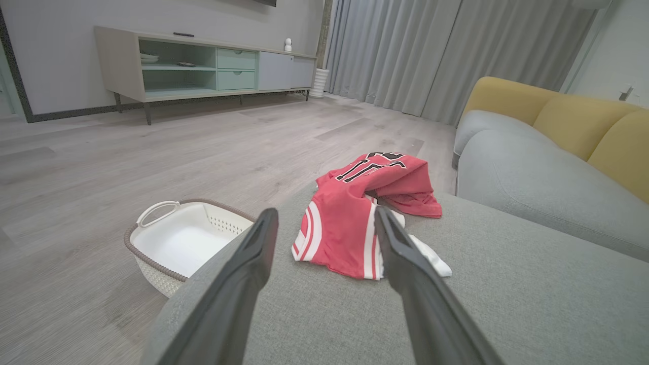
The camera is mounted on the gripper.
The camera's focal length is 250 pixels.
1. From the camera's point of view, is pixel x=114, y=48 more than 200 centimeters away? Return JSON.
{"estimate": false}
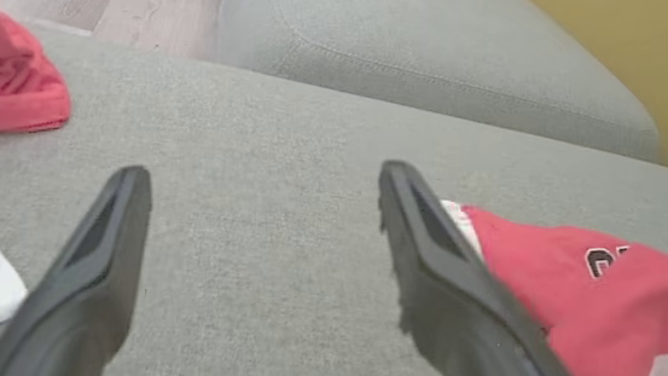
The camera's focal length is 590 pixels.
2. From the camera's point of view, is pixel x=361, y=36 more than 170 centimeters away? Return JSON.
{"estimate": false}
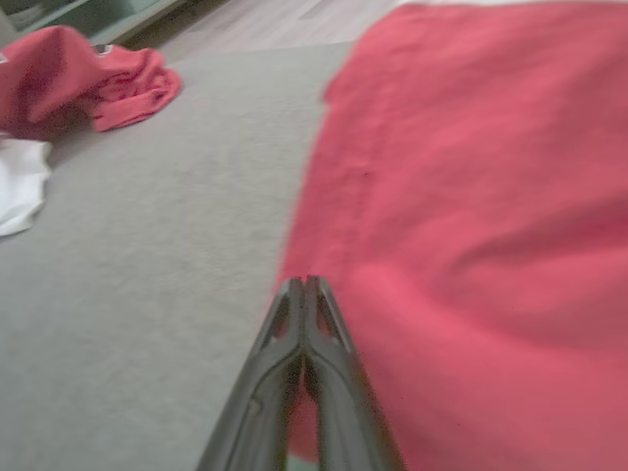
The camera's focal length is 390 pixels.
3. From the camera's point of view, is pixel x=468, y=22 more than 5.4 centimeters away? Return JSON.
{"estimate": true}
